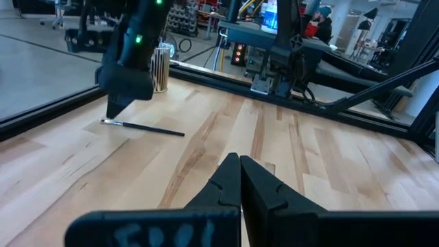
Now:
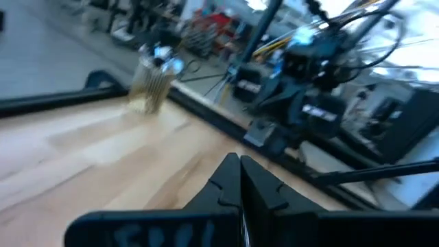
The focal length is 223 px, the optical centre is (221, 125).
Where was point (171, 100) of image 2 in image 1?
[174, 76]
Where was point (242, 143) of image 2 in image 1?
[249, 96]
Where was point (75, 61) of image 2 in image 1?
[73, 73]
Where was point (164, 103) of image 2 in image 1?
[169, 80]
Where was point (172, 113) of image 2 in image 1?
[178, 86]
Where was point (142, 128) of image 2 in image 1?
[156, 105]
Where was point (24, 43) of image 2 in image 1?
[21, 70]
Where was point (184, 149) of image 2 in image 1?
[198, 112]
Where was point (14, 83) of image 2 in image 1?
[28, 109]
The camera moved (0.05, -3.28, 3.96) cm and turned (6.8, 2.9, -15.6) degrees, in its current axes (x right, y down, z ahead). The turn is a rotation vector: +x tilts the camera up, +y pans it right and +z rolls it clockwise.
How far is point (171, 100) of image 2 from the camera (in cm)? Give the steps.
Same point in image 1: (174, 76)
Lens distortion: small
Without the rotation = (174, 76) rotated by (-6.8, -2.9, 15.6) degrees = (175, 90)
Parallax in y = 90 - 100 = -10 px
Pixels from centre = 90 - 125 = -35 px
Depth = (focal length * move down - pixels from centre * move ahead) / parallax = (223 * (-3.28) - (-35) * 3.96) / (-10) = (-731.44 - (-138.6)) / (-10) = -592.84 / (-10) = 59.3 cm
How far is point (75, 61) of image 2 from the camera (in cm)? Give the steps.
Same point in image 1: (73, 73)
Lens distortion: small
Without the rotation = (73, 73) rotated by (-6.8, -2.9, 15.6) degrees = (77, 60)
Parallax in x = 77 - 75 = 2 px, too small to triangulate
Estimated depth ~ 254.6 cm
